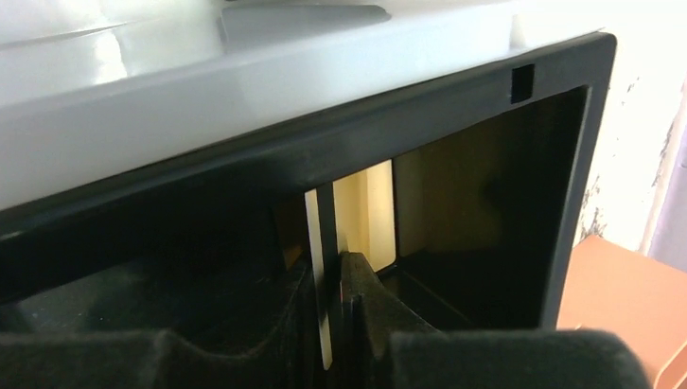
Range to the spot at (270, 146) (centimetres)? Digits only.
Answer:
5.7
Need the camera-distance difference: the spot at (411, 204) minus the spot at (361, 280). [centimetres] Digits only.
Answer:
6.7
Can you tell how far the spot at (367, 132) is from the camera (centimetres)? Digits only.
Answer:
6.5
